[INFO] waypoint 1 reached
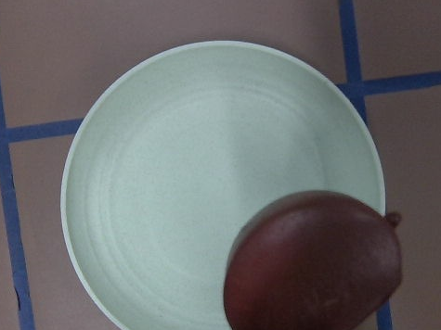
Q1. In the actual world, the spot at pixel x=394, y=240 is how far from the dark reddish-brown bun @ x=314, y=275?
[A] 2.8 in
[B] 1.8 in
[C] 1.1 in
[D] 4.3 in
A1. [C] 1.1 in

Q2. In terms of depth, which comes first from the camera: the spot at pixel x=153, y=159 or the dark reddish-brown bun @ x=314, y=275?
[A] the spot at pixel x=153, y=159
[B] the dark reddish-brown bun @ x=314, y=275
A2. [B] the dark reddish-brown bun @ x=314, y=275

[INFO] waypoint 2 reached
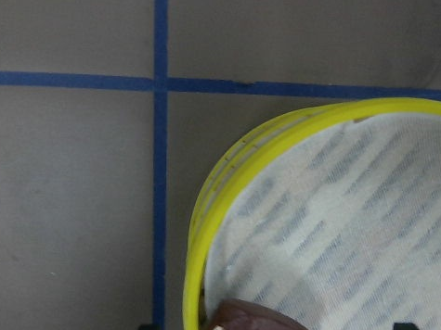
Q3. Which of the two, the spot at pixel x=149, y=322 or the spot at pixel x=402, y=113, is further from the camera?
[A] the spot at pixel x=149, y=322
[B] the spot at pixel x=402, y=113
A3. [A] the spot at pixel x=149, y=322

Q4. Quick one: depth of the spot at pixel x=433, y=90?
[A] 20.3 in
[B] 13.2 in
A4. [B] 13.2 in

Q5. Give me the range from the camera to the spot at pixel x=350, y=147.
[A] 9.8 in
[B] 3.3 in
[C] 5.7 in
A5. [A] 9.8 in

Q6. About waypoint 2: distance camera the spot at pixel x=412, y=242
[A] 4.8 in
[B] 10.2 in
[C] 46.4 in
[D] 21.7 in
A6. [B] 10.2 in

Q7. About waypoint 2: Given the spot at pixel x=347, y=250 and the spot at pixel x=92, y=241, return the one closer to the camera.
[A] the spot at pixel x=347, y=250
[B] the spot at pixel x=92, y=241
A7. [A] the spot at pixel x=347, y=250

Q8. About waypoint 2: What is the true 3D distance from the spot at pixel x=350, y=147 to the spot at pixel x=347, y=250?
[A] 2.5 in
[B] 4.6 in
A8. [A] 2.5 in

